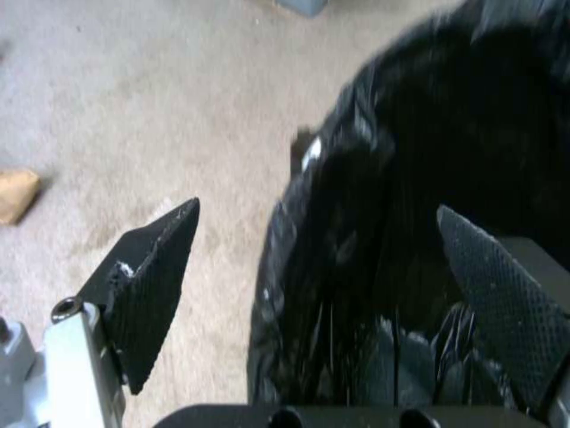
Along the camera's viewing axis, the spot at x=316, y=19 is 541 mm out.
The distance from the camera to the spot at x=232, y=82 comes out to 516 mm.
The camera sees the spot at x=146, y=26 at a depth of 623 mm.
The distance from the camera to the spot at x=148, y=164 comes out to 479 mm.
